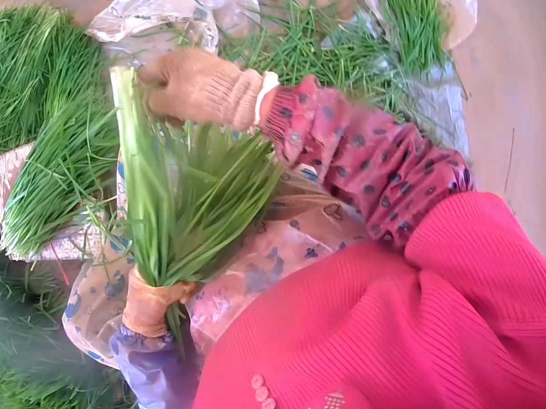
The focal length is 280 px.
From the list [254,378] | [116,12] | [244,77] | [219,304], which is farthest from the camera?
[116,12]

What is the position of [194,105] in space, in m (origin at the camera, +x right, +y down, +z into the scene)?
(-0.068, -0.089, 0.232)

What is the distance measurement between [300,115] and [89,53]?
0.89 metres

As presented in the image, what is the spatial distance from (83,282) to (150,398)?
0.29m

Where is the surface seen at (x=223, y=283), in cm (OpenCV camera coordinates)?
(-5.6, 9.2, 31.1)

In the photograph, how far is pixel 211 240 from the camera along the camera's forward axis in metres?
0.31

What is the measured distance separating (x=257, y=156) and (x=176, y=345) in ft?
0.90

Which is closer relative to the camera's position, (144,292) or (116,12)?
(144,292)

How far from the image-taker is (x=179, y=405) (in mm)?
279

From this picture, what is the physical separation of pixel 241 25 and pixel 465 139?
85.8 cm

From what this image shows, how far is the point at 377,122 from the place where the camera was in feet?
0.80

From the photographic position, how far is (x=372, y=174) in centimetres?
24.9

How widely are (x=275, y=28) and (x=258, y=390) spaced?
0.88 m

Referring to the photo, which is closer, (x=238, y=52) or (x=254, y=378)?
(x=254, y=378)

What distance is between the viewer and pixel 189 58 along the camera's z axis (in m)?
0.23

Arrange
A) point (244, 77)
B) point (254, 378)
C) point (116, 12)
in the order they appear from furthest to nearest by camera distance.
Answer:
1. point (116, 12)
2. point (244, 77)
3. point (254, 378)

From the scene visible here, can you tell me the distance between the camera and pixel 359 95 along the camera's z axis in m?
0.74

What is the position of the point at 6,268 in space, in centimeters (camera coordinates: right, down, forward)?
(-89.8, 23.2, 61.2)

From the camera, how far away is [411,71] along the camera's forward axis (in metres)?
0.76

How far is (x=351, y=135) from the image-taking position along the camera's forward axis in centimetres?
24.0

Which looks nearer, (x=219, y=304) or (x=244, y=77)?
(x=244, y=77)

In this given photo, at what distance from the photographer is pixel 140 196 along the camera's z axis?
253 mm

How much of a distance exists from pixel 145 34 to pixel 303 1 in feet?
1.73
